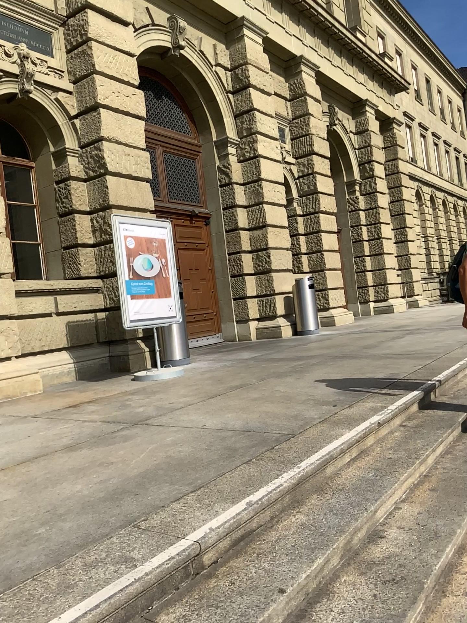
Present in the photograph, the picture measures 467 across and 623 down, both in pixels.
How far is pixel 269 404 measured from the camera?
394cm

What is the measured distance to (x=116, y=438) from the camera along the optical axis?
3.45m

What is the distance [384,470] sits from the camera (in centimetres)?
279

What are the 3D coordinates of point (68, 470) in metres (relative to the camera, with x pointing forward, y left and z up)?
(2.91, 0.92, -0.92)

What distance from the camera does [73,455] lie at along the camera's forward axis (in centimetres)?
320

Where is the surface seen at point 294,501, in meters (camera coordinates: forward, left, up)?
(2.47, -0.29, -0.93)

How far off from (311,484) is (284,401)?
1347mm

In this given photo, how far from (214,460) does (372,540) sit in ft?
2.90

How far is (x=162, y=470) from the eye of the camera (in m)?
2.69

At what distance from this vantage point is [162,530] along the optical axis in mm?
1972

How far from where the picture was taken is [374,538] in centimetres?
231

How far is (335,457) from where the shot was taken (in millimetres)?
2953

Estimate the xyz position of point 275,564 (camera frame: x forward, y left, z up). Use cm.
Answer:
(190, -16, -95)

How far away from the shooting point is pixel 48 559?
1.81 m

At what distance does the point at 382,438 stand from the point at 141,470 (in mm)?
1554
